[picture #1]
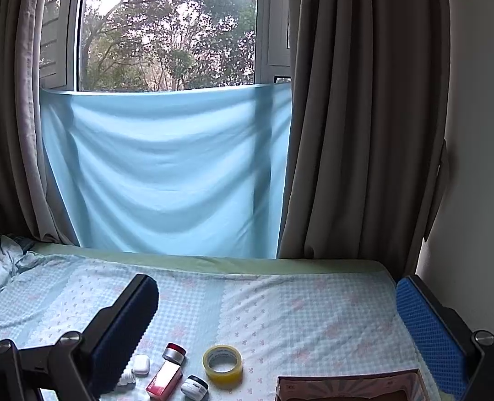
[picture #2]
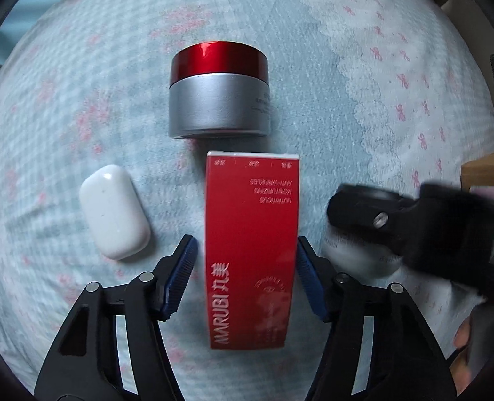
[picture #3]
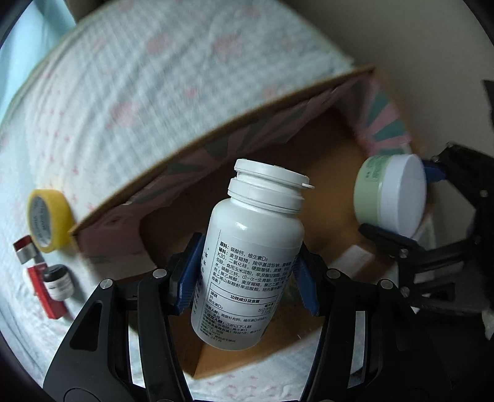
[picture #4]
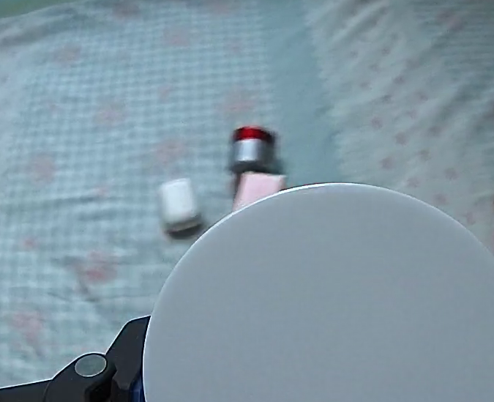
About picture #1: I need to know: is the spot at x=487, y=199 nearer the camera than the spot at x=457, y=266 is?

Yes

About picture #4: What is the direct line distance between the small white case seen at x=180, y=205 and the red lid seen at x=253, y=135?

Approximately 0.11 meters.

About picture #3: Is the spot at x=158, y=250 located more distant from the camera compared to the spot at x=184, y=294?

Yes

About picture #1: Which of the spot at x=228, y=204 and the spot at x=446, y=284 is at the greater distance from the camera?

The more distant is the spot at x=228, y=204.

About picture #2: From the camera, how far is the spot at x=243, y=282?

The camera is 0.08 meters from the spot at x=243, y=282.

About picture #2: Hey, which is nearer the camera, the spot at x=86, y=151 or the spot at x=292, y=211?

Looks like the spot at x=292, y=211.

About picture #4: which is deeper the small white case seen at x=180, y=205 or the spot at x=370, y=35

Looks like the spot at x=370, y=35.

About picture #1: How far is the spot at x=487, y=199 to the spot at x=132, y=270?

About 1.18 meters, straight-line.

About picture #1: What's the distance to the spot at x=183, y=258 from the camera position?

1.04 meters, roughly.

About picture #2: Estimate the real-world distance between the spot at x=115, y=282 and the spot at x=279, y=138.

I'd say 0.15 meters.

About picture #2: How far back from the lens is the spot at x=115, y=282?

About 0.11 meters from the camera.

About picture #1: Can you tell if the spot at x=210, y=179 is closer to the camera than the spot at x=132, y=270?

No

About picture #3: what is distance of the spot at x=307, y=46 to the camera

About 0.22 meters from the camera.

